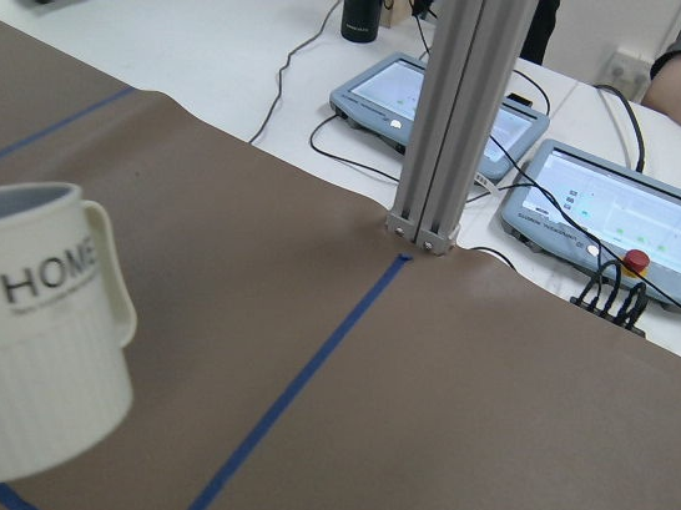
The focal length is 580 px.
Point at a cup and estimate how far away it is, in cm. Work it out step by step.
Location: (54, 308)
Edge pixels: (55, 182), (55, 464)
Span in the image = 464 - 182 = 282 px
Actual span ≈ 11.1 cm
Depth = focal length * actual span / span in the image = 580 * 11.1 / 282 = 22.8 cm
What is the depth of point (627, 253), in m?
0.707
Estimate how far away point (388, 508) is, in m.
0.397
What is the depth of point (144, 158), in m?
0.603
